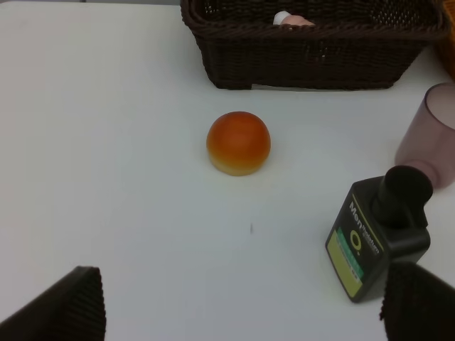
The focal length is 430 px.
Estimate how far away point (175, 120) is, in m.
0.497
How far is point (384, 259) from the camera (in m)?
0.110
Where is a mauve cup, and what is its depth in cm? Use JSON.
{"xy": [429, 136], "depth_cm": 39.2}
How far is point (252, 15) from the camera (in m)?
0.589
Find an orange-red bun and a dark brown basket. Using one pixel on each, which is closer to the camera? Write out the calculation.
Orange-red bun: at (238, 142), depth ≈ 42.1 cm
Dark brown basket: at (234, 60), depth ≈ 47.6 cm
Compare the depths: 42.1 < 47.6
Answer: orange-red bun
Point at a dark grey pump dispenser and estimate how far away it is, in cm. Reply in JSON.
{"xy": [379, 244], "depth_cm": 30.8}
